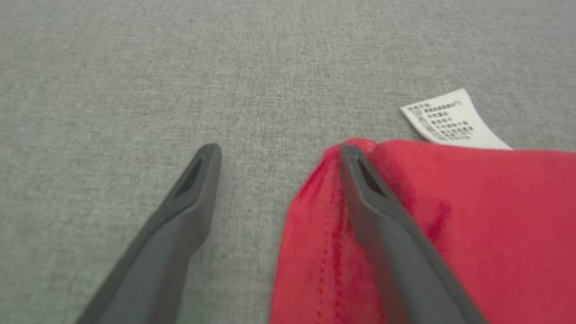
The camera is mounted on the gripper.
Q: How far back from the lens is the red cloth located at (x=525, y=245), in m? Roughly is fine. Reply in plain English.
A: About 0.09 m.
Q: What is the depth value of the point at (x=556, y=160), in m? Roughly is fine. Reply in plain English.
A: Roughly 0.10 m.
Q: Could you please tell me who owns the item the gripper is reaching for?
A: I can't tell who owns it from the photo.
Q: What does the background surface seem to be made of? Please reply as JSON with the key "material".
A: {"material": "woven fabric"}
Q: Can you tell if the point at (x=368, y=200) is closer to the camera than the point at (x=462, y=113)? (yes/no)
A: Yes.
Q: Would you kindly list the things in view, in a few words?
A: Red cloth, white printed tag, gripper fingers, grey surface
